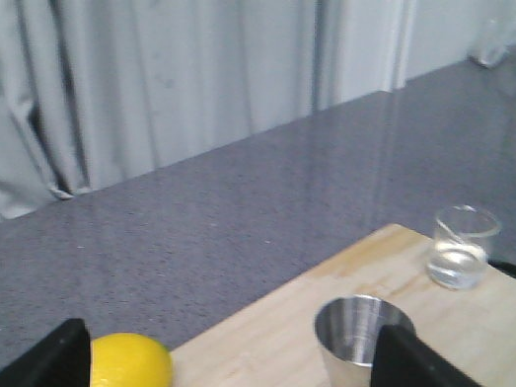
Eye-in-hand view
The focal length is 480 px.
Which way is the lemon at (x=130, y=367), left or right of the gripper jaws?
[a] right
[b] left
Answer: b
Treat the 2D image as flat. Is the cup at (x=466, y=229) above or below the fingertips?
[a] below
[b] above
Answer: b
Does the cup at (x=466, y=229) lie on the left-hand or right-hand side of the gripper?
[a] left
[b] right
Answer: b
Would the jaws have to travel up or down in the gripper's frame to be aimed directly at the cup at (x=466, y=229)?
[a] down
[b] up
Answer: a
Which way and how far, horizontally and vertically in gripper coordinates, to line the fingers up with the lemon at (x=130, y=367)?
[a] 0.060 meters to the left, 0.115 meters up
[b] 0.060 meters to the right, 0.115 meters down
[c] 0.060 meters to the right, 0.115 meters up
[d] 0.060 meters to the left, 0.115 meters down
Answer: d
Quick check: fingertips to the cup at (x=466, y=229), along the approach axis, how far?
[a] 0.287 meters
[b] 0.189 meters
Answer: a
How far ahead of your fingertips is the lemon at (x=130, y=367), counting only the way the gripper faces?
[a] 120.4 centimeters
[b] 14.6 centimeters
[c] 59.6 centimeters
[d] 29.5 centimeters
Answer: b
